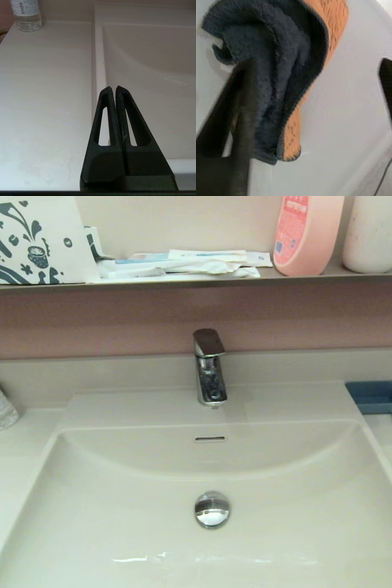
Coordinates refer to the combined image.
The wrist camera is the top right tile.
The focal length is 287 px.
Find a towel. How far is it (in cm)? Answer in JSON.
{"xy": [277, 37], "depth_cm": 19.1}
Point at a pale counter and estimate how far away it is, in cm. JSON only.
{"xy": [356, 94], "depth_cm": 26.4}
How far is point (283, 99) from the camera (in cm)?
20.0
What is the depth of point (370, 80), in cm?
26.5
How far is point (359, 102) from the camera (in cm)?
26.6
